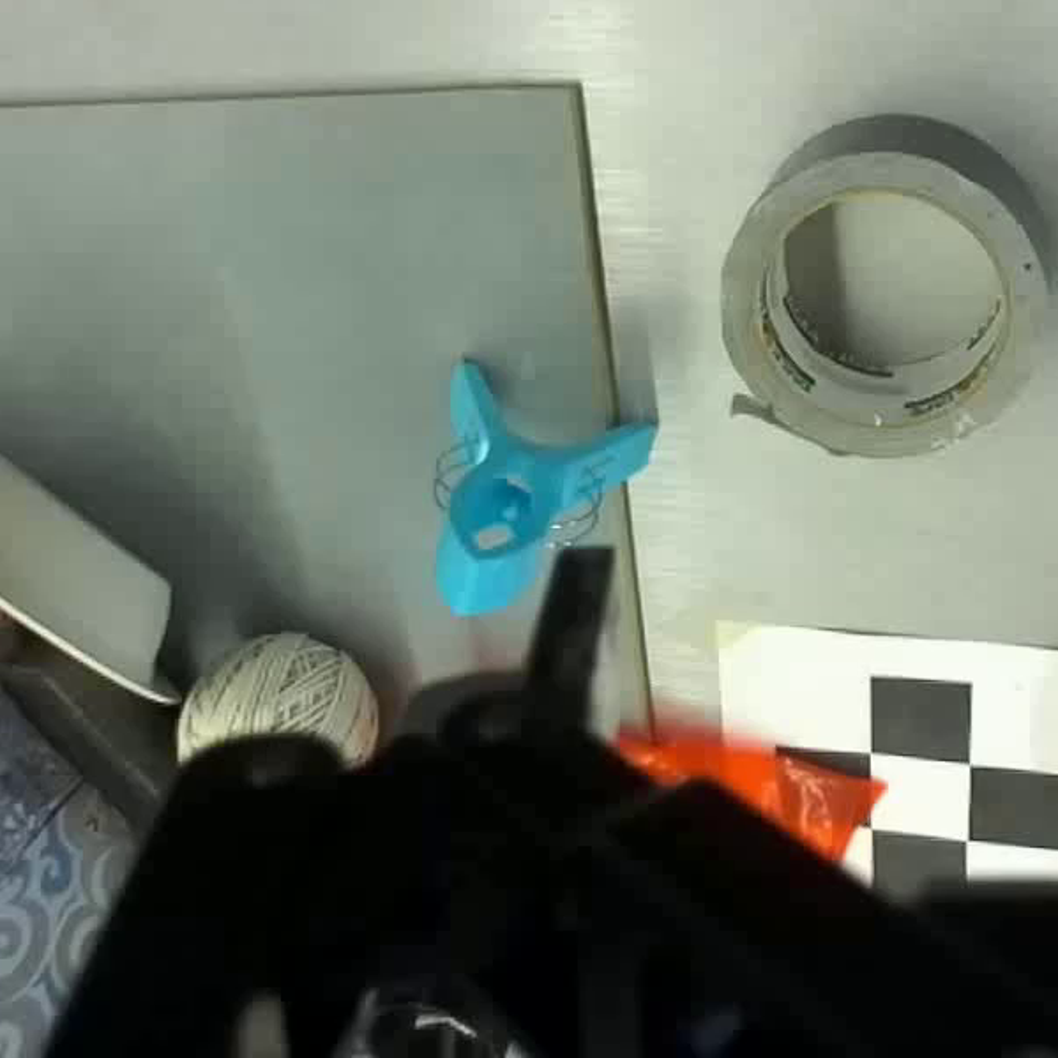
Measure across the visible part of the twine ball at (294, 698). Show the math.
True size ≈ 7.7 cm
Opposite edges: (185, 695), (376, 701)
Size in pixels = √((376 − 185)² + (701 − 695)²) = 191 px
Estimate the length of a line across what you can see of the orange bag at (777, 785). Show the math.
True size ≈ 9.1 cm
Opposite edges: (664, 735), (861, 823)
Size in pixels = √((861 − 664)² + (823 − 735)²) = 216 px
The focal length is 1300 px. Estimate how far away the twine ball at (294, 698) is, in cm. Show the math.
Distance = focal length × true size ÷ size in pixels = 1300 × 7.7 ÷ 191 = 52.4 cm
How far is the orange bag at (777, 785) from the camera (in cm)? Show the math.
Distance = focal length × true size ÷ size in pixels = 1300 × 9.1 ÷ 216 = 54.8 cm
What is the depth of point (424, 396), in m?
0.516
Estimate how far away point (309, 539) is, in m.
0.559
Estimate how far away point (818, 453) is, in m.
0.488
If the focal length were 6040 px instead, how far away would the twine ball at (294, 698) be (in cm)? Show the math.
Distance = focal length × true size ÷ size in pixels = 6040 × 7.7 ÷ 191 = 243.5 cm
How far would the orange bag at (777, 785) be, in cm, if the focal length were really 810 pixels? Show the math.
Distance = focal length × true size ÷ size in pixels = 810 × 9.1 ÷ 216 = 34.1 cm
